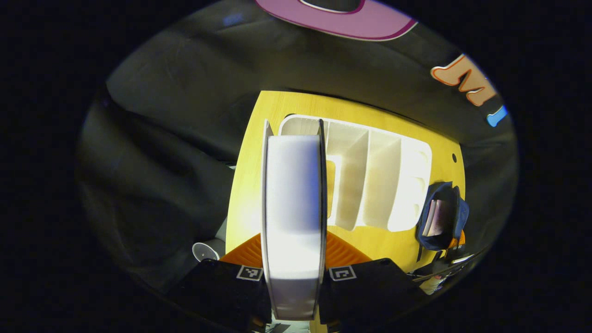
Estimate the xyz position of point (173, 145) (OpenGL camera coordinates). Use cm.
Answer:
(-44.5, 9.5, -38.8)

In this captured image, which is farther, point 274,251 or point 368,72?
point 368,72

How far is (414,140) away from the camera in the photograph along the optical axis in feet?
0.851

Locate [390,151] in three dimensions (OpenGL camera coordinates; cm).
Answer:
(22.5, 4.8, -30.7)

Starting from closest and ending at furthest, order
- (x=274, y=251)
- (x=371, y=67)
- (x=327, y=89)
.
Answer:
(x=274, y=251) → (x=371, y=67) → (x=327, y=89)

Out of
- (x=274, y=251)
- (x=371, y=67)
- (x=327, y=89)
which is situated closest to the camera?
(x=274, y=251)

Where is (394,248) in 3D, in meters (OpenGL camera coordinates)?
(0.354, -0.327, -0.377)

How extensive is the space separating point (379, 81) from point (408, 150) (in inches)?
8.38

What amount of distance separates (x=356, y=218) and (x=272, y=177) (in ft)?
0.798

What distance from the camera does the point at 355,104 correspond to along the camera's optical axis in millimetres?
476

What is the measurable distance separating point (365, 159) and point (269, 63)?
1.126 feet

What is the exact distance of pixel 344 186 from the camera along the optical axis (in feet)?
1.233

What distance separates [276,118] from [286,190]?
0.418 metres

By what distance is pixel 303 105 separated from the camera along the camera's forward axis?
0.464m

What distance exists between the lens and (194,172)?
549 mm

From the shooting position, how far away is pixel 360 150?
29.8 centimetres

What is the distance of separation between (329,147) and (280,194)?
307 mm

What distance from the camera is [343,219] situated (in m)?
0.330

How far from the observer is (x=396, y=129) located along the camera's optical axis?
0.466 meters

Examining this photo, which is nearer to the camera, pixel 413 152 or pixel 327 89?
pixel 413 152

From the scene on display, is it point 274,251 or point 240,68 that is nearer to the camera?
point 274,251

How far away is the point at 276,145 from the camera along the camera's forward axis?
0.098m

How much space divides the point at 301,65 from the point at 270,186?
13.90 inches
